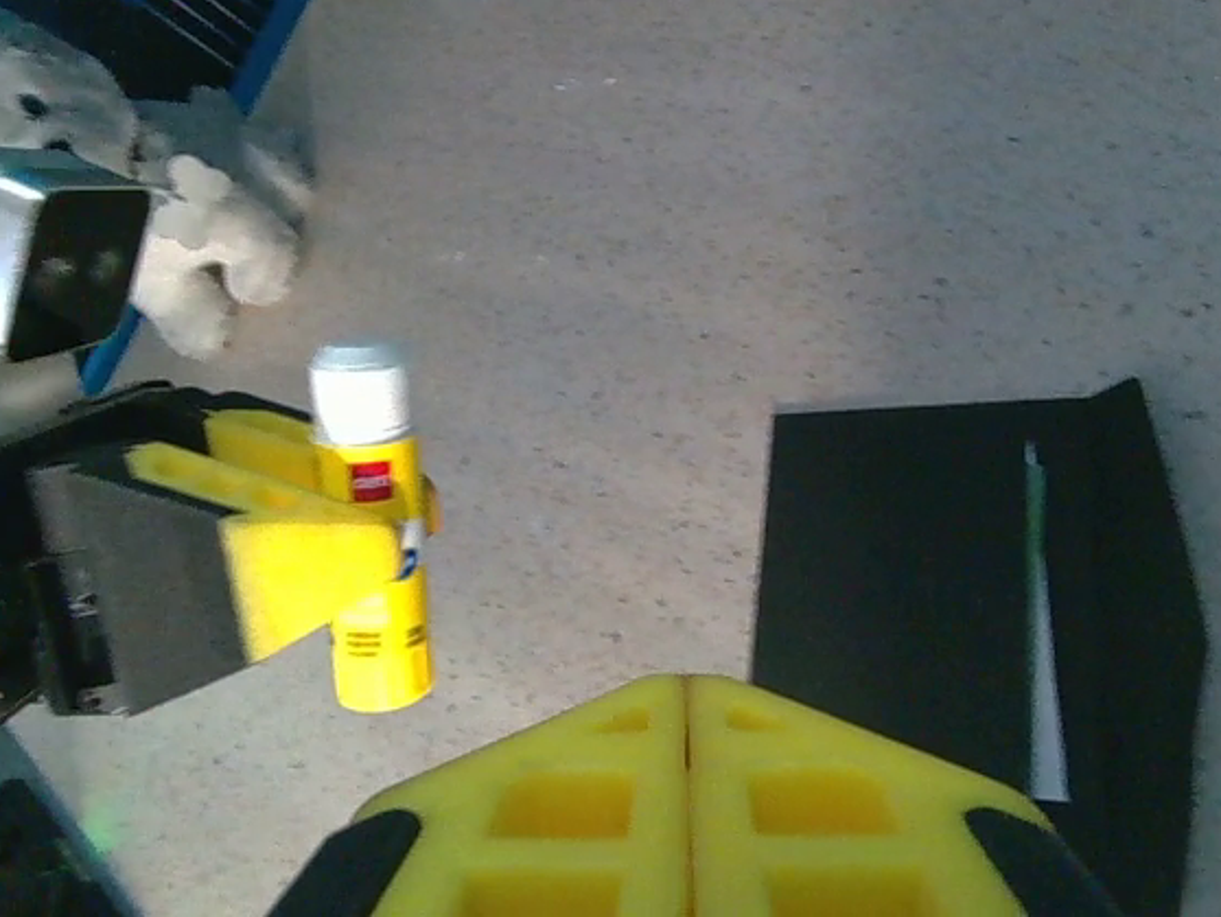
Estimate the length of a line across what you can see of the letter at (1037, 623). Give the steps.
Actual size ≈ 12.2 cm
Endpoints: (1024, 445), (1050, 801)
Apparent size = √((1050 − 1024)² + (801 − 445)²) = 357 px
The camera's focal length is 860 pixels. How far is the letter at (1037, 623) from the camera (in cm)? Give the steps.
Depth = focal length × actual size / apparent size = 860 × 12.2 / 357 = 29.4 cm
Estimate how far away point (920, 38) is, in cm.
40.3
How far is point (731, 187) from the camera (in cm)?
42.8
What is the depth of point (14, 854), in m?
0.497
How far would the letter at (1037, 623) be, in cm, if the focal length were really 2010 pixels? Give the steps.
Depth = focal length × actual size / apparent size = 2010 × 12.2 / 357 = 68.7 cm
